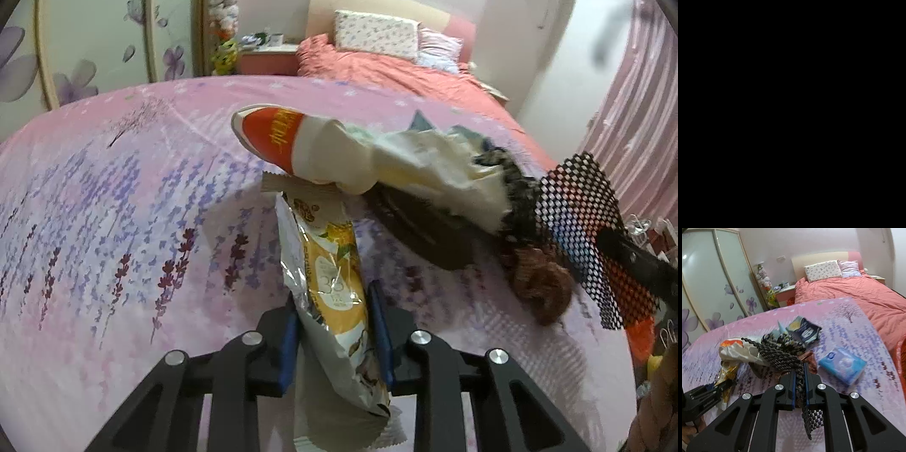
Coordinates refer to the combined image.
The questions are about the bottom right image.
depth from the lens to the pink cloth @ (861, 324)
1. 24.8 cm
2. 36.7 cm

1

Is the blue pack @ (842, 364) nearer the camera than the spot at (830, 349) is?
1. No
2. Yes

2

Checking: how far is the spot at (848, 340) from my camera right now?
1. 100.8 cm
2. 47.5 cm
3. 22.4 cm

3

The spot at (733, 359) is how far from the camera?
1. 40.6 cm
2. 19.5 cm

2

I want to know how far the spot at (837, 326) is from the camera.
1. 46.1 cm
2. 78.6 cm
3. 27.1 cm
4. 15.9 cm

3

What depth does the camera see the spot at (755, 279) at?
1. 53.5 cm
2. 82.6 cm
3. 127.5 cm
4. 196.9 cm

4

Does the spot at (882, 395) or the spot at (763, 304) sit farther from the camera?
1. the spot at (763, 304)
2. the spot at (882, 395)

1

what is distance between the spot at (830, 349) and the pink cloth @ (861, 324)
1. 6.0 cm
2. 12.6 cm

2

